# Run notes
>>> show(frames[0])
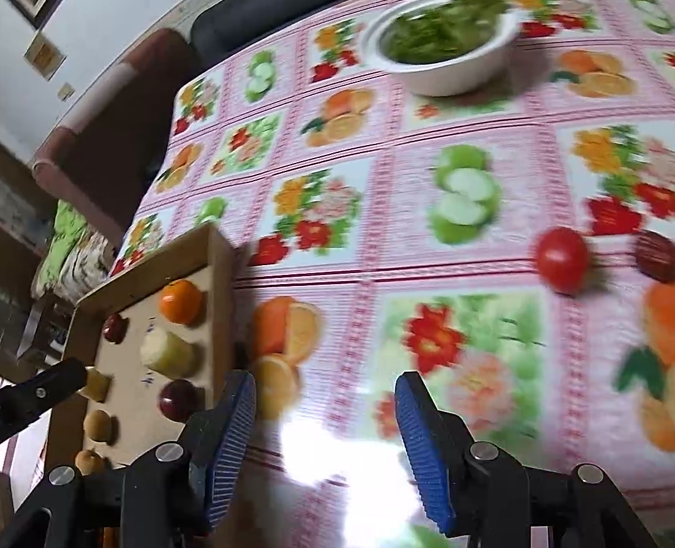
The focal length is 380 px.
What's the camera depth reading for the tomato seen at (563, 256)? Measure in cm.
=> 15.7 cm.
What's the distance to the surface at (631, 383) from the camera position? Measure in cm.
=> 13.0 cm.
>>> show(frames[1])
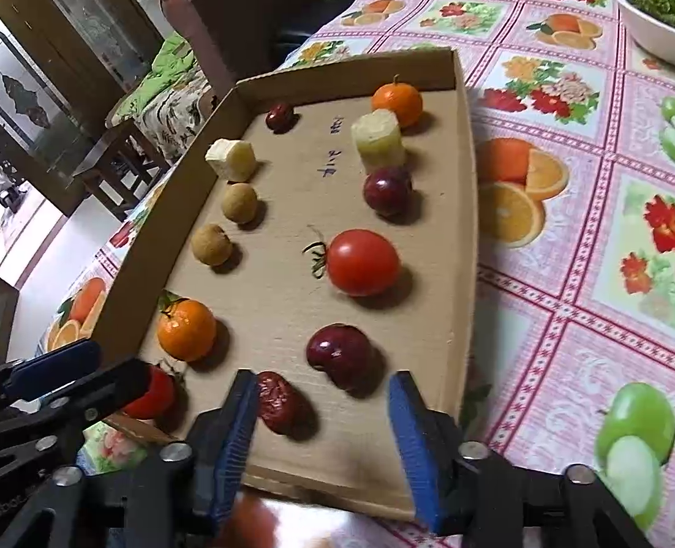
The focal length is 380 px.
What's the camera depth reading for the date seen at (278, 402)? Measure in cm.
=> 15.4 cm.
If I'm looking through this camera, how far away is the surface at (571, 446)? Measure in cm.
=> 12.3 cm.
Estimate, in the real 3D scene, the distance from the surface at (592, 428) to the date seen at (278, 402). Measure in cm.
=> 13.8 cm.
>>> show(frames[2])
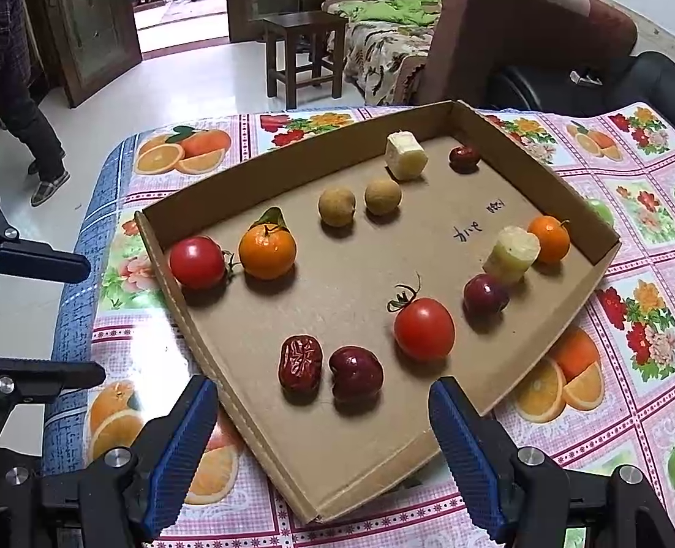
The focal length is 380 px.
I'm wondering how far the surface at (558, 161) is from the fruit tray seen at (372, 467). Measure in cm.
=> 36.8 cm.
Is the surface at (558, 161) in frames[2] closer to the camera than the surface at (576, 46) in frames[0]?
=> No.
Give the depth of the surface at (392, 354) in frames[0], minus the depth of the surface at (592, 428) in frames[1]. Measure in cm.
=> 7.7 cm.
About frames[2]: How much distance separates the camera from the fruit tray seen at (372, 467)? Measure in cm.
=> 17.4 cm.
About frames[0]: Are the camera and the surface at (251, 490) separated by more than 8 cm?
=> Yes.
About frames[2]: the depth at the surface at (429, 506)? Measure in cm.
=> 16.4 cm.
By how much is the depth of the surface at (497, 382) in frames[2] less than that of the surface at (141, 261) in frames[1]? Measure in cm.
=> 4.6 cm.
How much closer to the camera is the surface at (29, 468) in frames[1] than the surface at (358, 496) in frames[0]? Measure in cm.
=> 9.7 cm.
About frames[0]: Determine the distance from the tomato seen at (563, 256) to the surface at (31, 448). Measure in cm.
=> 294.8 cm.
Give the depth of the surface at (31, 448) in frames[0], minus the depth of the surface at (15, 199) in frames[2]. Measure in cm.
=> 32.8 cm.
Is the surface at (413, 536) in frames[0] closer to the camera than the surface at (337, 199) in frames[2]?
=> Yes.
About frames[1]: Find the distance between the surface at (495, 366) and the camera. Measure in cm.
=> 15.5 cm.
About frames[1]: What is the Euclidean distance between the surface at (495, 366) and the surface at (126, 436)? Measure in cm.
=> 21.1 cm.
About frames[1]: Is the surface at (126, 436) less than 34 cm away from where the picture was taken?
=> Yes.
